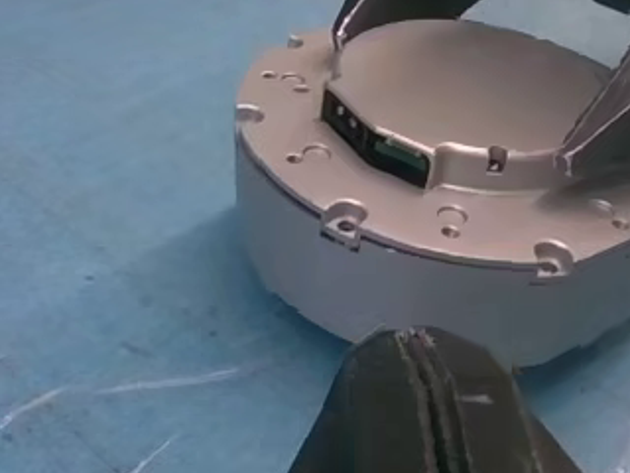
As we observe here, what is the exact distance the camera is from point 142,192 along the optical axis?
20.0cm

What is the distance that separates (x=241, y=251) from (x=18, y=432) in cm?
6.5

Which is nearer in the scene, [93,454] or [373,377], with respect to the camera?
[373,377]

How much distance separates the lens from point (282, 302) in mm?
167

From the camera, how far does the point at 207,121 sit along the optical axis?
0.757 feet

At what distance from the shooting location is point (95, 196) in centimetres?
19.7

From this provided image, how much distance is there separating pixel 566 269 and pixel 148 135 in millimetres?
134

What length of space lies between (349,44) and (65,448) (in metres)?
0.099

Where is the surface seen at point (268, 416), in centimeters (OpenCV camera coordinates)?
(-0.8, 3.3, 14.1)

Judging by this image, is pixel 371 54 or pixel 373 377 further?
pixel 371 54

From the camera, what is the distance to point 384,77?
0.515 feet

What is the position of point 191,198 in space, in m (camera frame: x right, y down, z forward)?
(-0.031, -0.009, 0.198)

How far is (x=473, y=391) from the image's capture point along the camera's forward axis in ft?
0.256

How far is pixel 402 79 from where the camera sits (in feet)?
0.514

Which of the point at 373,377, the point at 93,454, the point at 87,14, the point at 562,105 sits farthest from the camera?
the point at 87,14

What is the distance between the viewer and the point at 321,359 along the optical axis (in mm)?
153

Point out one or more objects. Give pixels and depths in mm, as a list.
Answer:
- motor housing [443, 292]: 131 mm

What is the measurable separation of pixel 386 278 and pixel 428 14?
7.9 cm
